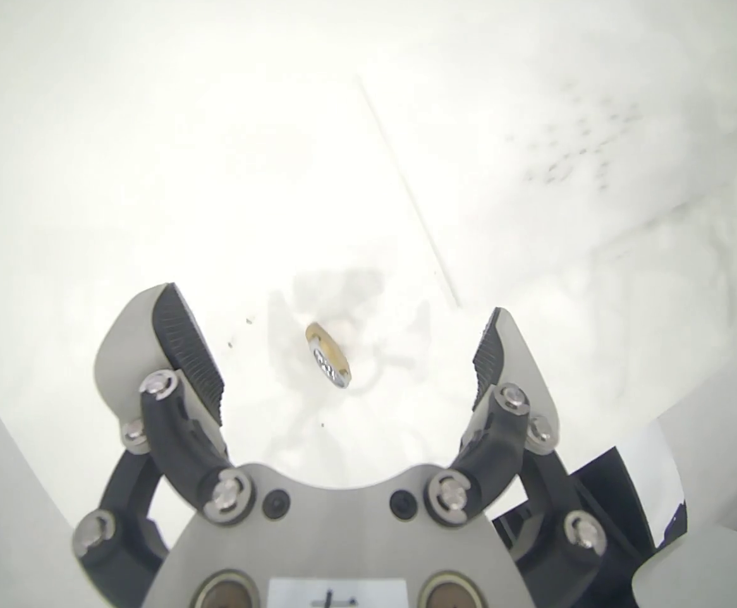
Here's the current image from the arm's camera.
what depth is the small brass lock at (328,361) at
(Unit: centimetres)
Approx. 19.4 centimetres
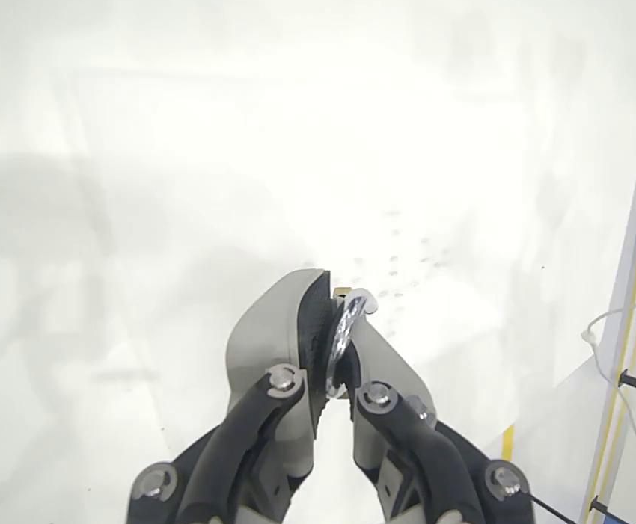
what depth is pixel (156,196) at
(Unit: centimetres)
Approx. 16.5 centimetres
